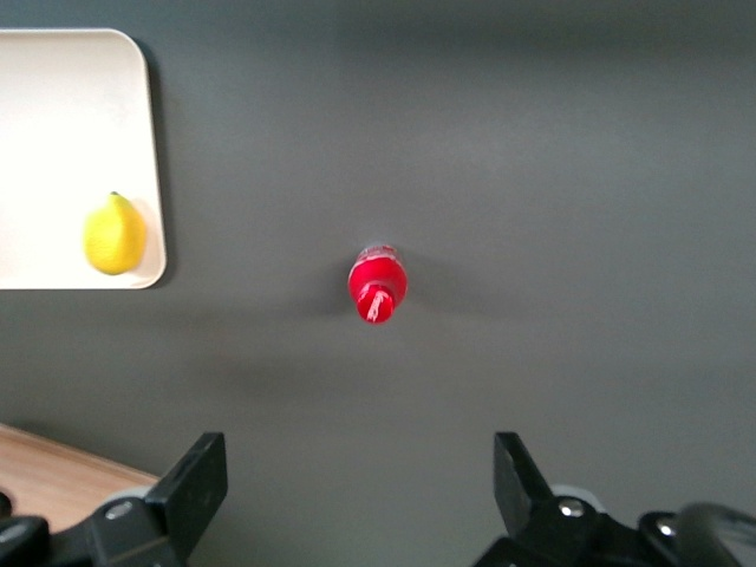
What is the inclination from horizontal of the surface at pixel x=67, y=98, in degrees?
0°

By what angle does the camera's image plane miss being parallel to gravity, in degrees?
79°

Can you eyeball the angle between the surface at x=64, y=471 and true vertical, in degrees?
5°

